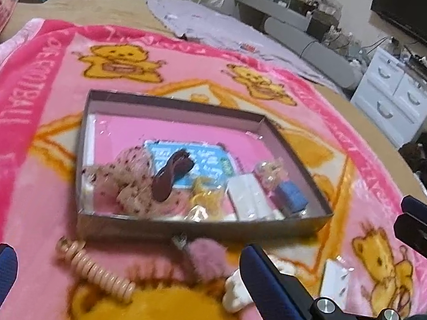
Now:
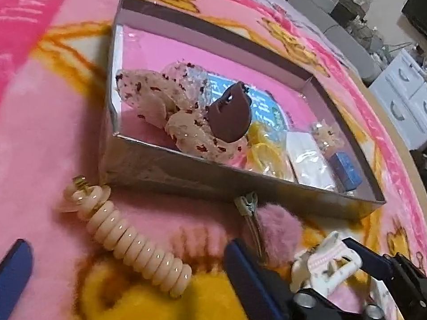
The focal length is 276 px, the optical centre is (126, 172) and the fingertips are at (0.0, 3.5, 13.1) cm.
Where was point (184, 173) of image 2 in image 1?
[130, 228]
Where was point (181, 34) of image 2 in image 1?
[142, 112]
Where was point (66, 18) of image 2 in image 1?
[50, 115]
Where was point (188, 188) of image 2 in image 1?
[136, 236]
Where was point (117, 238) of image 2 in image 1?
[87, 270]
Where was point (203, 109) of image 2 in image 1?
[150, 178]
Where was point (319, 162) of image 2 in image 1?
[259, 196]
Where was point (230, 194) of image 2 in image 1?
[168, 236]
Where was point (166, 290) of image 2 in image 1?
[120, 300]
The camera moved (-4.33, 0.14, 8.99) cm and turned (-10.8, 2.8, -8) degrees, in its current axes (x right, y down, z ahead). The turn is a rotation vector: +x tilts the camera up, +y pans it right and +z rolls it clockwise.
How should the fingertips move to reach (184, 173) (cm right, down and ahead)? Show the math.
Same point in image 1: (130, 228)
Lens distortion: small
With the camera's turn undone = (130, 228) rotated by (10.8, -2.8, 8) degrees = (112, 174)
Parallax in x = 112 - 184 = -72 px
Pixels from centre = 112 - 126 = -14 px
Depth = (focal length · move right - pixels from centre · move ahead) / parallax = (276 · (-4.33) - (-14) · 8.99) / (-72) = (-1195.08 - (-125.86)) / (-72) = -1069.22 / (-72) = 14.9 cm
Right of the camera = (x - centre x) · depth / focal length = (184 - 126) · 14.9 / 276 = 3.1 cm
Down from the camera = (y - centre y) · depth / focal length = (173 - 172) · 14.9 / 276 = 0.1 cm
From the fingertips = (right, down, depth) - fingertips = (3.1, 0.1, 14.9) - (0.0, 3.5, 13.1) = (3.1, -3.4, 1.8) cm
Would closing now pinch that exact spot? no
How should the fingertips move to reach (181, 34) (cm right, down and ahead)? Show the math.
Same point in image 1: (142, 112)
Lens distortion: too large to triangulate
Depth ≈ 29.2 cm
Right of the camera ≈ 6.6 cm
Down from the camera ≈ -16.3 cm
From the fingertips = (right, down, depth) - fingertips = (6.6, -16.3, 29.2) - (0.0, 3.5, 13.1) = (6.6, -19.8, 16.1) cm
Would closing now pinch that exact spot? no
